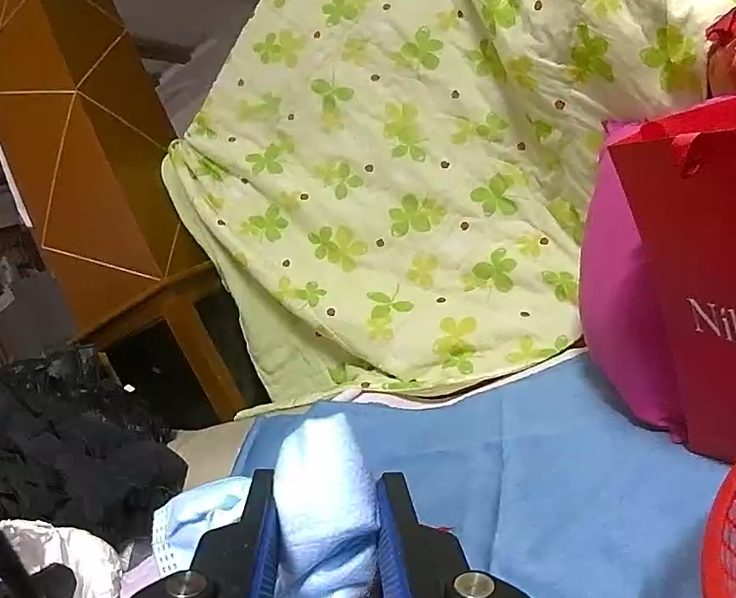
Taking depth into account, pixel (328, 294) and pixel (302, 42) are 63.2 cm apart.
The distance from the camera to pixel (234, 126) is 129.0 cm.
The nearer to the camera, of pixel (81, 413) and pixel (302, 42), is pixel (81, 413).
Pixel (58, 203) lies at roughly 123.6 cm from the camera.
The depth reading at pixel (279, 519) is 10.5 cm.
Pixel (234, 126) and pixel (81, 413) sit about 80.4 cm from each other.
